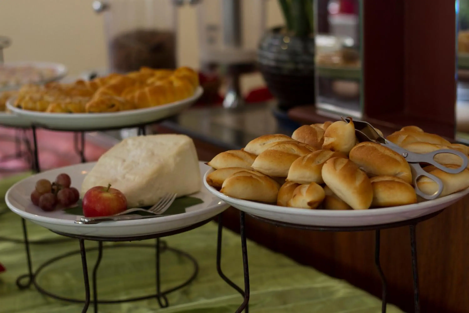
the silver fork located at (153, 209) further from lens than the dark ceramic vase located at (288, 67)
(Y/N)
N
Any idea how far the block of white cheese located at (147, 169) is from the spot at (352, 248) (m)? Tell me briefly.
Somewhere around 0.51 meters.
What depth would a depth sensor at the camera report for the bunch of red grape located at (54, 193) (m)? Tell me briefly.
1.55 meters or so.
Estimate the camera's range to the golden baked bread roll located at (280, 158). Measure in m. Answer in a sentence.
Its depth is about 1.31 meters.
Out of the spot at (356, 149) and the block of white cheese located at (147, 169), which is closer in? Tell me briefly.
the spot at (356, 149)
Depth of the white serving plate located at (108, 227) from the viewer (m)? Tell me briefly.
About 1.40 meters.
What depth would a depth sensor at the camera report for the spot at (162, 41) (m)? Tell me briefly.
Depth: 2.57 meters.
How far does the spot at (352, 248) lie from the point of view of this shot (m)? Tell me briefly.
Estimated at 1.86 meters.
